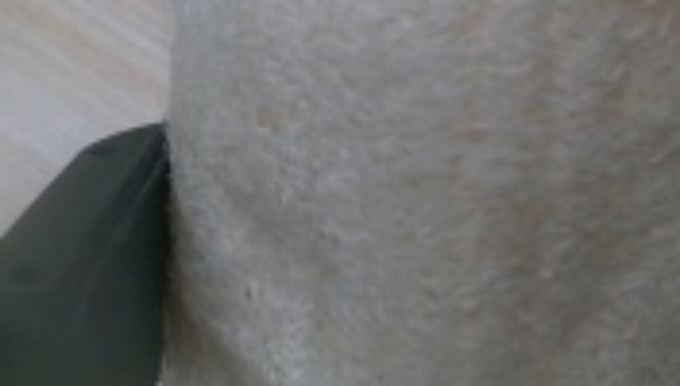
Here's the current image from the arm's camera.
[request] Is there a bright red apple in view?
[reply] No
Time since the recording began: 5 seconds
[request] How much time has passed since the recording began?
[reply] 5 seconds
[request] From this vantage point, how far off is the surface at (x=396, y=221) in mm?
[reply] 71 mm.
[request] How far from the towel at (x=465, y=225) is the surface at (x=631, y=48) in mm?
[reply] 20 mm.
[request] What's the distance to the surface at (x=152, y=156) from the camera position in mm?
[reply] 92 mm.
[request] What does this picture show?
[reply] A blurry close-up of a greyish, fuzzy, towel-like fabric beside a dark, smooth, angular part, with a pale surface at the upper left.
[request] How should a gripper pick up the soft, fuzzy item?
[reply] Pinch a fold and lift gently
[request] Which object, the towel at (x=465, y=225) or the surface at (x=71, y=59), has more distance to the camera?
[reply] The surface at (x=71, y=59).
